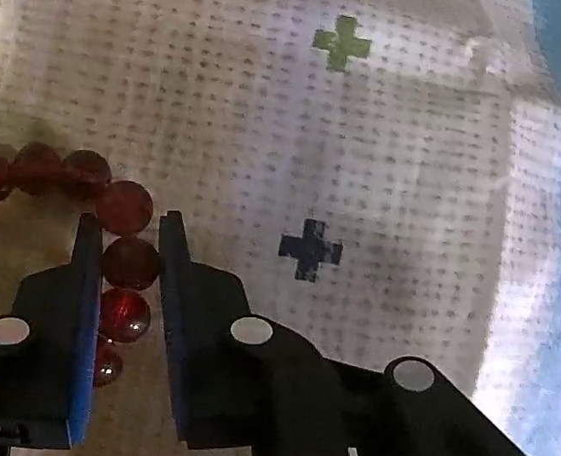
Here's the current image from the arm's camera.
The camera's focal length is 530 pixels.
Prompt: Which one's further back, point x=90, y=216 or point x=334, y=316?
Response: Point x=334, y=316.

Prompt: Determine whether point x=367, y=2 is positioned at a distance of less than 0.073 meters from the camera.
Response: Nope.

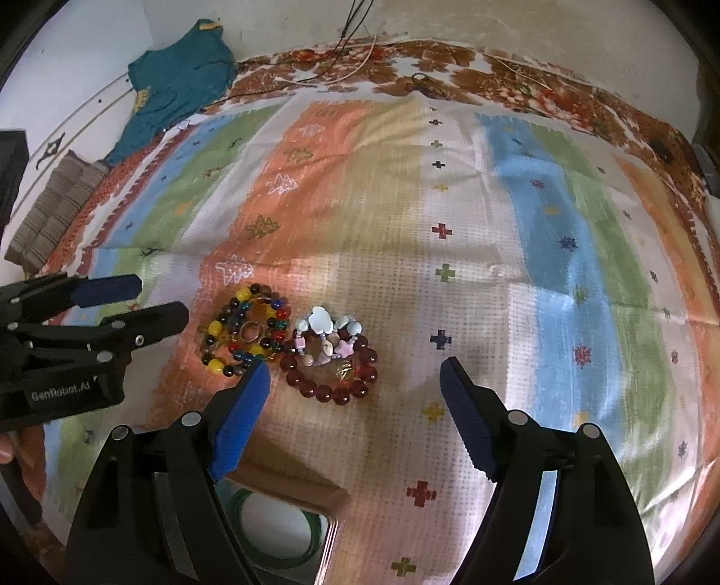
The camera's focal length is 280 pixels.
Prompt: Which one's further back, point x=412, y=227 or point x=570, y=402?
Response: Point x=412, y=227.

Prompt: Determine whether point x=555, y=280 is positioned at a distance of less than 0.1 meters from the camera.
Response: Nope.

